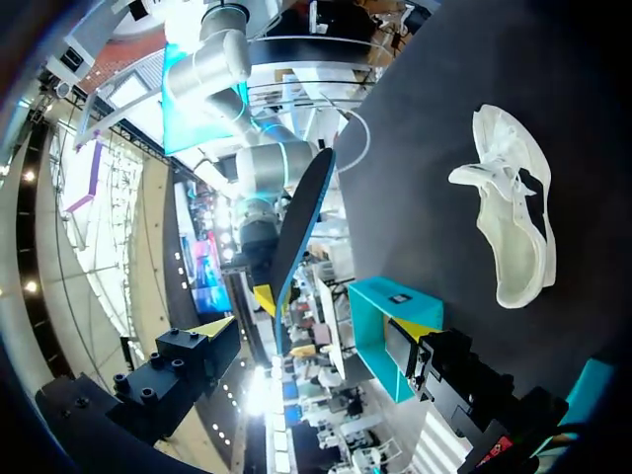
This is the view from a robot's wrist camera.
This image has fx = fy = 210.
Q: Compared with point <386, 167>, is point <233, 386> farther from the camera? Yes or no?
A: Yes.
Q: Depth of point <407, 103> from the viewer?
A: About 0.400m.
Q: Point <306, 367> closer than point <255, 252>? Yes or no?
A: No.
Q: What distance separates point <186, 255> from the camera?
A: About 5.767m.
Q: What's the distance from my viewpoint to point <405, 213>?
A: About 0.551m.
